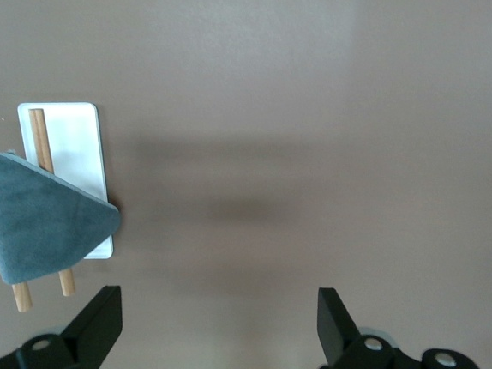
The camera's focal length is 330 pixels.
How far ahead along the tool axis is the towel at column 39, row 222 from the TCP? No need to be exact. 21 centimetres forward.
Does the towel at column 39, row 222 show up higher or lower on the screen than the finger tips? Higher.
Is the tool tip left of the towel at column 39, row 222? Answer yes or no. No.
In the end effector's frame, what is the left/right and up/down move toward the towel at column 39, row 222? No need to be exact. 22 centimetres left / 2 centimetres down.
